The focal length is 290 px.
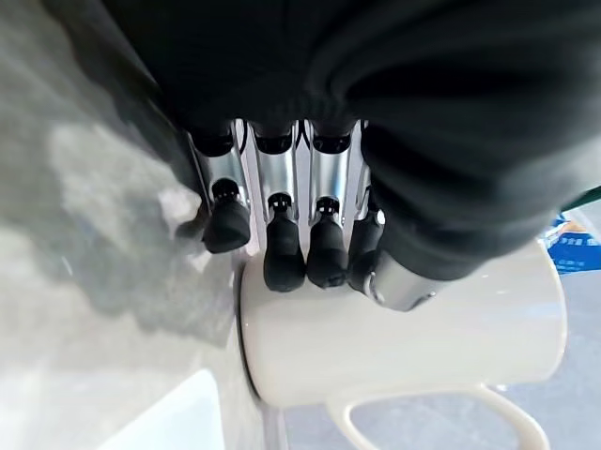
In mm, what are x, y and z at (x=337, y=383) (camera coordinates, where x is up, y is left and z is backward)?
(-81, -18, -168)

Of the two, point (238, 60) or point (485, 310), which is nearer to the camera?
point (238, 60)

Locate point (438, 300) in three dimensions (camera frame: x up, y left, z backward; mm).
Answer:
(-31, -72, -160)

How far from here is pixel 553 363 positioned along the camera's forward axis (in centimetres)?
16.6

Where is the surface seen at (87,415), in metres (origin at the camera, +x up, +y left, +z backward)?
(-0.037, 0.047, -0.064)

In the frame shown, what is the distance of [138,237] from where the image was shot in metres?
0.086

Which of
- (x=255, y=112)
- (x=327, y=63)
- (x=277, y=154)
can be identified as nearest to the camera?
(x=327, y=63)

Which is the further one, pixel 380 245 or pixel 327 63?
pixel 380 245

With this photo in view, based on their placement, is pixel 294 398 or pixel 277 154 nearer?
pixel 277 154

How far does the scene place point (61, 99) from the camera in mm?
63

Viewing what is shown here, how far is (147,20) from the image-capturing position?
0.205ft

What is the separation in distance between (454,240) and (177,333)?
93 mm

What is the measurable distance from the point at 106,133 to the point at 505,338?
0.199 m

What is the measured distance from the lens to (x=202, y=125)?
96 millimetres

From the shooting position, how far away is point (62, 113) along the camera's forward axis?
0.208 feet

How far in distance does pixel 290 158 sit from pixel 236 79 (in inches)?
2.23

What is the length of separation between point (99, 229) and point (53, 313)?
0.022 metres

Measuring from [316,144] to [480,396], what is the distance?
0.173 m

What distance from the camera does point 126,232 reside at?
8.1cm

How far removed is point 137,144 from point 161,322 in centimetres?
5.6

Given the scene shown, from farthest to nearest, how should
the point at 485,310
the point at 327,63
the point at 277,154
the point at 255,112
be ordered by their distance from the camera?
the point at 485,310 > the point at 277,154 > the point at 255,112 > the point at 327,63

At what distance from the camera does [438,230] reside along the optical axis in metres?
0.068

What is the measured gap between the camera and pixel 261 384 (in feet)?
0.564
